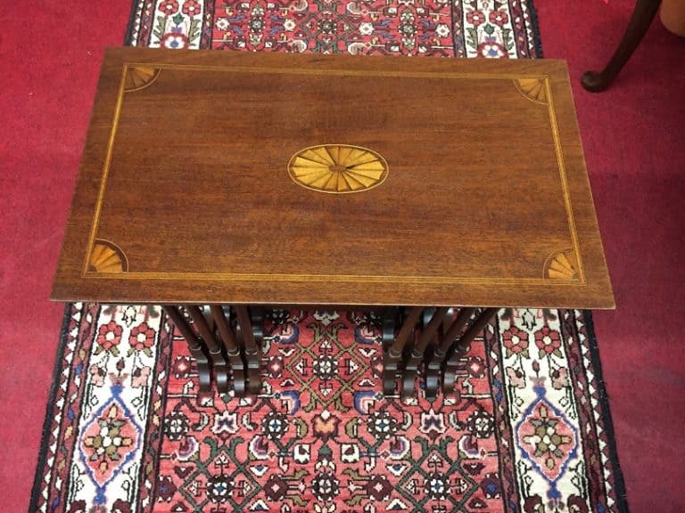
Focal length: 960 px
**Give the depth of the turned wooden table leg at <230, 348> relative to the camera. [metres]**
1.29 m

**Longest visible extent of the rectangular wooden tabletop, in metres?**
0.60 m

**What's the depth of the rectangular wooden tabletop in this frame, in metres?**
1.15 m

